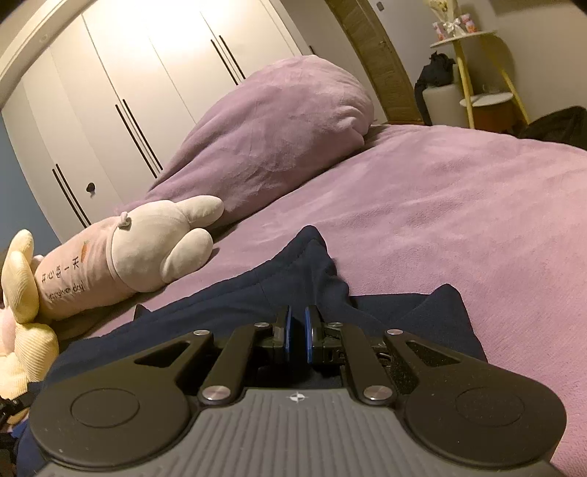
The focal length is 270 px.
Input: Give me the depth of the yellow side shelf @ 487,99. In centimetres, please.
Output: 116.3 centimetres
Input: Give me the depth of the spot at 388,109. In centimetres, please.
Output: 292.3 centimetres
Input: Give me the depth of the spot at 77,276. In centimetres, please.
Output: 36.4 centimetres
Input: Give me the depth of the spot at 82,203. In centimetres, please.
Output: 162.4 centimetres
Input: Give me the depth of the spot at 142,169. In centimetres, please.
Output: 163.0 centimetres
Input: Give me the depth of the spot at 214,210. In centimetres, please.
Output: 42.3 centimetres
